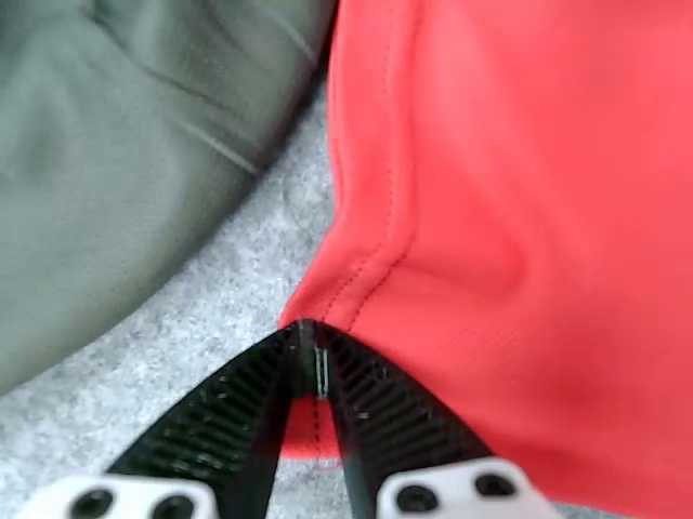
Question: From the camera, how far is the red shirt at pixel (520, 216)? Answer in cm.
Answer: 14.1 centimetres

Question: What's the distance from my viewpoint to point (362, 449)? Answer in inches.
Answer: 3.9 inches

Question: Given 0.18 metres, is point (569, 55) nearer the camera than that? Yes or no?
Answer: Yes

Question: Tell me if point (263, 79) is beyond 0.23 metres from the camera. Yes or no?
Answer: No

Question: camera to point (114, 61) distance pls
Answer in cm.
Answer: 11.8 centimetres

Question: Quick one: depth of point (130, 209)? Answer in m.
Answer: 0.138 metres

